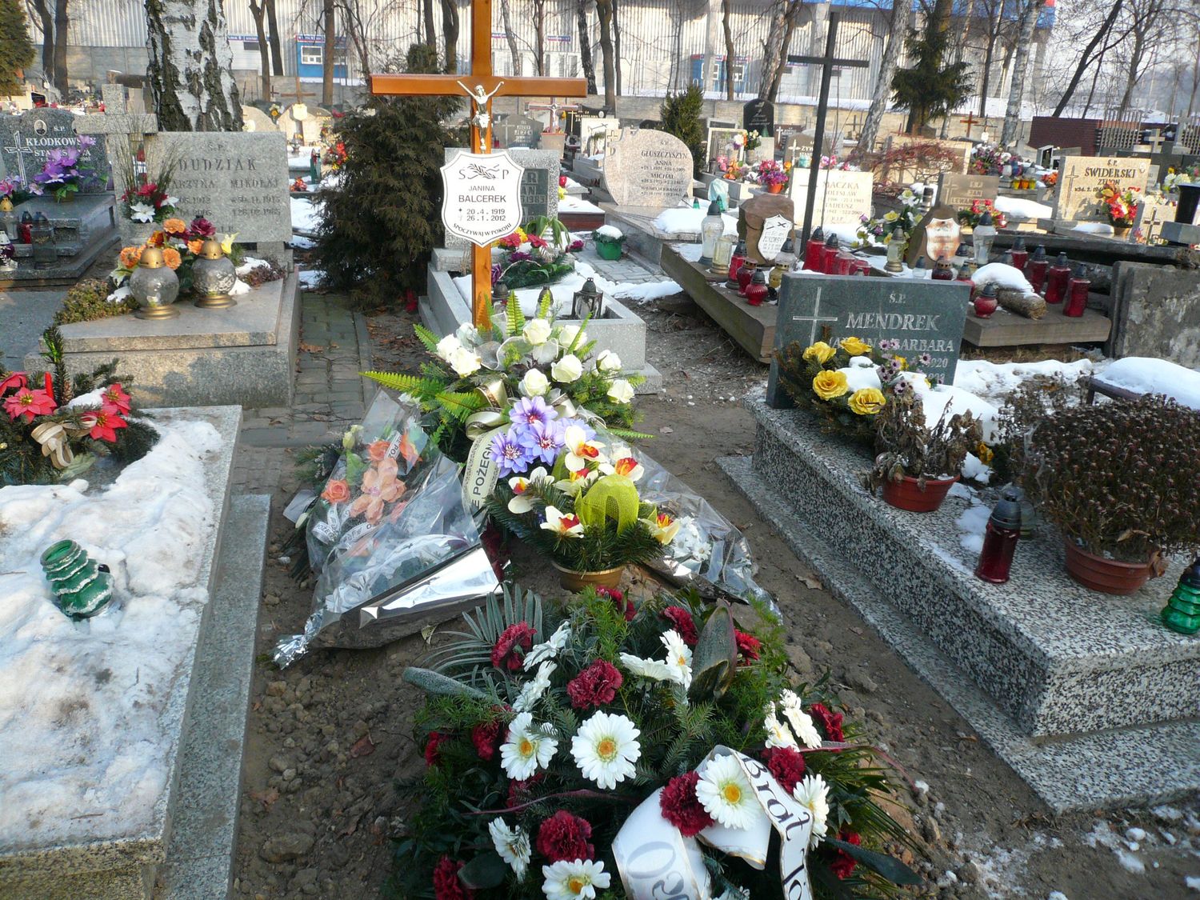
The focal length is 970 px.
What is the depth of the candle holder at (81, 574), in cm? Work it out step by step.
Opposite edges: (64, 539), (95, 614)
Actual size ≈ 15.7 cm
Size in pixels = √((95 − 64)² + (614 − 539)²) = 81 px
Depth = focal length × actual size / size in pixels = 970 × 15.7 / 81 = 188.0 cm
